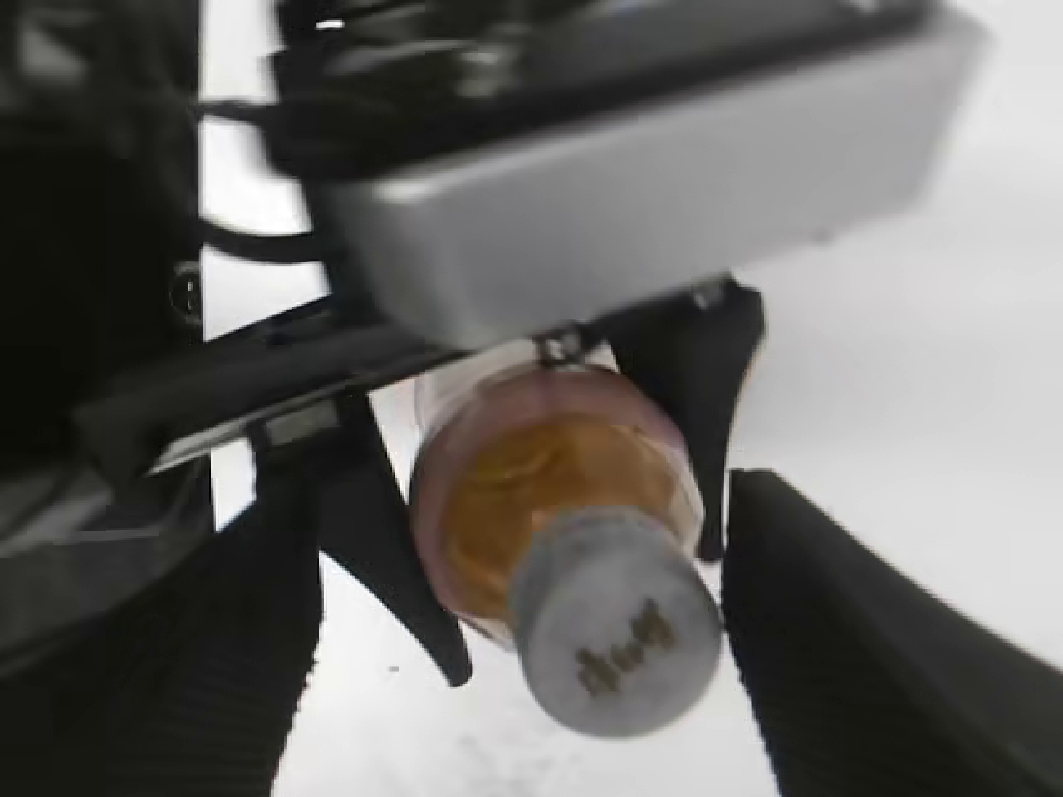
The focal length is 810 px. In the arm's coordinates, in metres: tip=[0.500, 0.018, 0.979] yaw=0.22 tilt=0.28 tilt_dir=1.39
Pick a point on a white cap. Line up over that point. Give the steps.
White cap: pixel (615, 640)
Going straight down, the gripper lands at: (527, 539)
Gap right in the picture ≈ 0.009 m
Gap up in the picture ≈ -0.008 m
Picture right, in the arm's axes = (cos(yaw), sin(yaw)) = (cos(0.22), sin(0.22)) = (0.976, 0.218)
Picture up, in the arm's axes = (-sin(yaw), cos(yaw)) = (-0.218, 0.976)
Move = gap right × picture right + gap up × picture up = 0.009 × (0.976, 0.218) + (-0.008) × (-0.218, 0.976) = (0.011, -0.006) m
Goal = tip + move = (0.500, 0.018) + (0.011, -0.006) = (0.511, 0.012) m
Length of the move = √(0.011² + (-0.006)²) = 0.013 m
Lined up before the move (within 0.02 m)? 0.013 < 0.02, so yes
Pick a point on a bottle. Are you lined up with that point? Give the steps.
Bottle: pixel (532, 482)
Going straight down, the gripper lands at: (527, 539)
Gap right in the picture ≈ 0.004 m
Gap up in the picture ≈ 0.002 m
Picture right, in the arm's axes = (cos(yaw), sin(yaw)) = (cos(0.22), sin(0.22)) = (0.976, 0.218)
Picture up, in the arm's axes = (-sin(yaw), cos(yaw)) = (-0.218, 0.976)
Move = gap right × picture right + gap up × picture up = 0.004 × (0.976, 0.218) + 0.002 × (-0.218, 0.976) = (0.003, 0.003) m
Goal = tip + move = (0.500, 0.018) + (0.003, 0.003) = (0.503, 0.021) m
Length of the move = √(0.003² + 0.003²) = 0.004 m
Lined up (within 0.02 m)? 0.004 < 0.02, so yes
